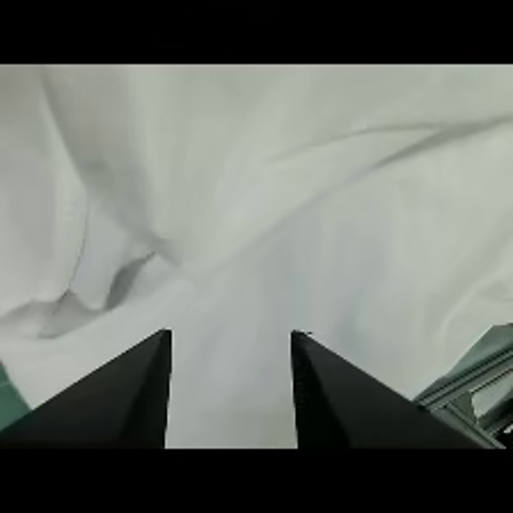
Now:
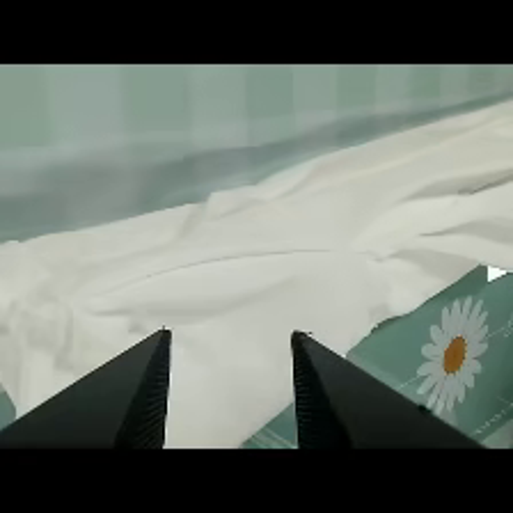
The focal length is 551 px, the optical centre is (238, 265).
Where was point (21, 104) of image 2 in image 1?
out of view
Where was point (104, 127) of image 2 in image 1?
out of view
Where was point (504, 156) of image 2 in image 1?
out of view
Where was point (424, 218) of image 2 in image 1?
out of view
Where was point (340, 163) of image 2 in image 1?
out of view
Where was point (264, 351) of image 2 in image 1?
[358, 115]
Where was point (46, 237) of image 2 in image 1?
out of view
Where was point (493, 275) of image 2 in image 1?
out of view
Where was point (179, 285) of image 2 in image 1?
out of view
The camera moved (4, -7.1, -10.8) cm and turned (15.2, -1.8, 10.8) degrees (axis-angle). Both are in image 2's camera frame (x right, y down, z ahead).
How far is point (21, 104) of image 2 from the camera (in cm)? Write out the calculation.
Same point in image 1: out of view, so can't triangulate
Depth by eye ≈ 25.7 cm
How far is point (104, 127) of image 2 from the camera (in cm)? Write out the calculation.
Same point in image 1: out of view, so can't triangulate
Depth by eye ≈ 28.2 cm
